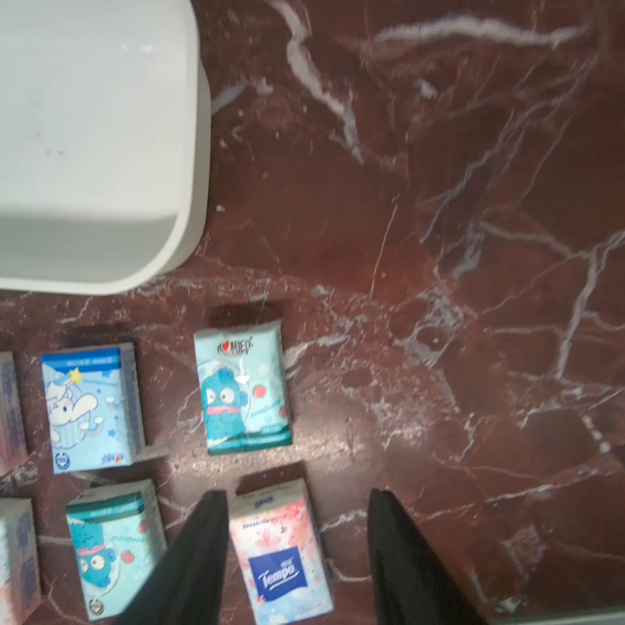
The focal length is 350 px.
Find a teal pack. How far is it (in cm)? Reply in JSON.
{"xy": [240, 354], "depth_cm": 21.5}
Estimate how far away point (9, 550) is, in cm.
23.9
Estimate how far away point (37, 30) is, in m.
0.22
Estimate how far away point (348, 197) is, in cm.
23.6
